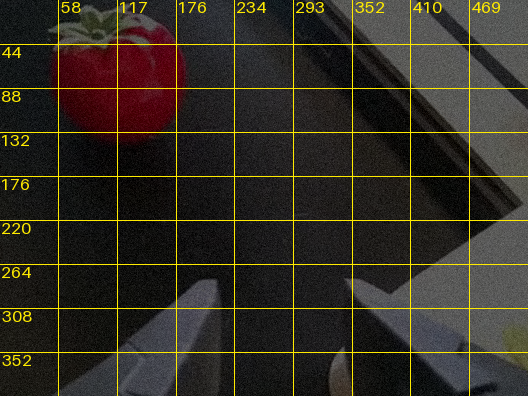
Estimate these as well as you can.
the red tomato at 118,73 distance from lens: 23.6 centimeters.
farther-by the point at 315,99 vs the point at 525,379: 26.9 centimeters.
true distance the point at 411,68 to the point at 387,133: 145.6 centimeters.
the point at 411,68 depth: 167.5 centimeters.
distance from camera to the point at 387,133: 33.2 centimeters.
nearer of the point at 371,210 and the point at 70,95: The point at 70,95.
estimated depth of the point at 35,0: 32.5 centimeters.
